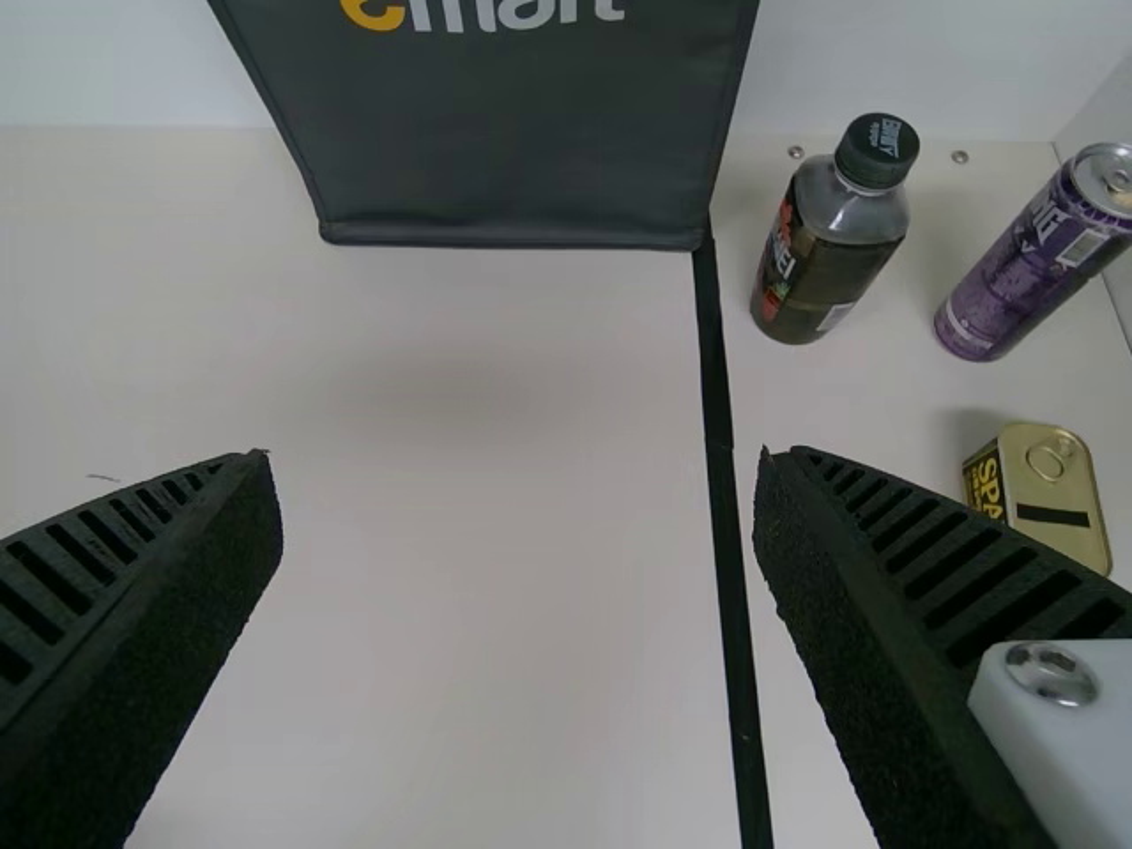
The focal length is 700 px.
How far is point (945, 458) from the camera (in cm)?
47.6
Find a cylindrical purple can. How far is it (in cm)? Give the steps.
Pixel: (1032, 262)
Edge pixels: (1013, 221), (1081, 288)
Apparent size = sqrt((1081 - 1013)**2 + (288 - 221)**2) = 95 px
Actual size ~ 5.7 cm
Depth = focal length * actual size / apparent size = 700 * 5.7 / 95 = 42.0 cm
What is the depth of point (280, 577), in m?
0.433
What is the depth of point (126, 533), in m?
0.086
